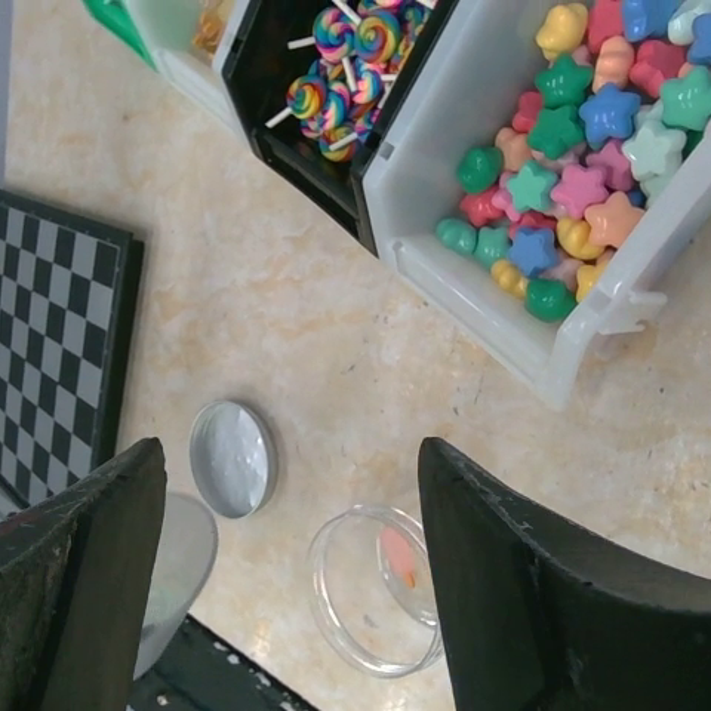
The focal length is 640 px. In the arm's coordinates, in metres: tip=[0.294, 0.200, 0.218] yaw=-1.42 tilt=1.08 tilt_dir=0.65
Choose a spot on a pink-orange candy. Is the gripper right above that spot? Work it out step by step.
Pink-orange candy: at (659, 58)
Spot straight below the gripper: (589, 409)
Offset right in the image ≈ 0.038 m
Offset up in the image ≈ 0.145 m
Image right, in the arm's axes = (cos(yaw), sin(yaw)) = (cos(-1.42), sin(-1.42)) = (0.150, -0.989)
Image up, in the arm's axes = (-sin(yaw), cos(yaw)) = (0.989, 0.150)
Move = offset right · image right + offset up · image up = 0.038 · (0.150, -0.989) + 0.145 · (0.989, 0.150) = (0.149, -0.016) m
New position = tip + move = (0.294, 0.200) + (0.149, -0.016) = (0.443, 0.184) m
Distance to move = √(0.149² + (-0.016)²) = 0.150 m
Lined up (within 0.02 m)? 0.150 ≥ 0.02, so no
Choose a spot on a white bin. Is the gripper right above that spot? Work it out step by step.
White bin: at (485, 62)
Spot straight below the gripper: (589, 409)
Offset right in the image ≈ -0.021 m
Offset up in the image ≈ 0.149 m
Image right, in the arm's axes = (cos(yaw), sin(yaw)) = (cos(-1.42), sin(-1.42)) = (0.150, -0.989)
Image up, in the arm's axes = (-sin(yaw), cos(yaw)) = (0.989, 0.150)
Move = offset right · image right + offset up · image up = -0.021 · (0.150, -0.989) + 0.149 · (0.989, 0.150) = (0.144, 0.043) m
New position = tip + move = (0.294, 0.200) + (0.144, 0.043) = (0.438, 0.243) m
Distance to move = √(0.144² + 0.043²) = 0.150 m
Lined up (within 0.02 m)? 0.150 ≥ 0.02, so no
